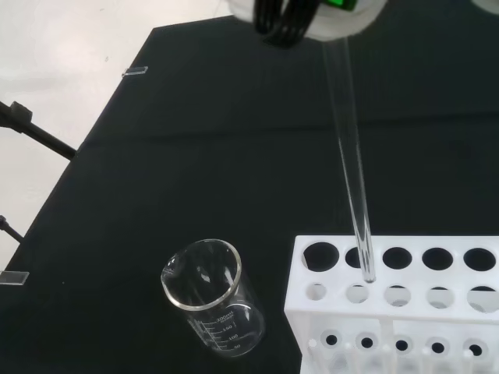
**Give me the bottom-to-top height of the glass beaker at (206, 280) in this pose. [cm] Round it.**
It stands 10 cm high.

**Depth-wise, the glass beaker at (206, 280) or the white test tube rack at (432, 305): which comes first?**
The closer one is the white test tube rack.

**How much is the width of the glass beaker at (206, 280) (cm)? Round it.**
About 6 cm across.

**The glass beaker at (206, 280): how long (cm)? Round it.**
Best guess, 11 cm.

